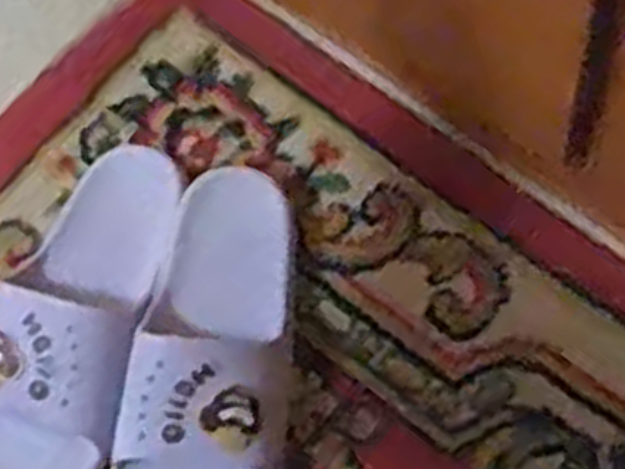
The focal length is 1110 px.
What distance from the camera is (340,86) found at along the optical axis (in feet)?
2.829

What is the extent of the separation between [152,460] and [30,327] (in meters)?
0.118

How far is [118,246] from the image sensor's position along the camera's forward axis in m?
0.803

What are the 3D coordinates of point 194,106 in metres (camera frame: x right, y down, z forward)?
(-0.090, -0.099, 0.874)

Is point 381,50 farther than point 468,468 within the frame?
Yes

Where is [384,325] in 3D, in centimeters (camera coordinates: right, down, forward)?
(5.2, 6.6, 80.2)

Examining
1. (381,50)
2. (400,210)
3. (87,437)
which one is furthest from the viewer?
(381,50)

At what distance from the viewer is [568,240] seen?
0.783 metres

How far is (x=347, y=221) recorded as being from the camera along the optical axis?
0.832m

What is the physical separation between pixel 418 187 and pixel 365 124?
66mm

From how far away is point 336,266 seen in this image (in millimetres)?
824

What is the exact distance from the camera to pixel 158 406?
2.342ft

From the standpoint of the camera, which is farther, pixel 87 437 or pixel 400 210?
pixel 400 210

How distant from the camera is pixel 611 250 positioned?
2.541 ft

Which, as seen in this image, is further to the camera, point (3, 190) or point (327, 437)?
point (3, 190)

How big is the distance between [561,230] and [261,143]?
9.42 inches

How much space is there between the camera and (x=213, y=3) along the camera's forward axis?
89.2cm

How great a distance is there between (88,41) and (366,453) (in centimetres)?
39.6

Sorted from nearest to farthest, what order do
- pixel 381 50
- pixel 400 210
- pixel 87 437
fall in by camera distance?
1. pixel 87 437
2. pixel 400 210
3. pixel 381 50

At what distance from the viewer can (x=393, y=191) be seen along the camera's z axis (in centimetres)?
83.1

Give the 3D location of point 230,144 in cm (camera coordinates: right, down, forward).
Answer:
(-6.2, -6.9, 86.3)

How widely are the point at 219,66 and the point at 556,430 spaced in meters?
0.380

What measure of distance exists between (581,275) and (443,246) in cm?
10.3
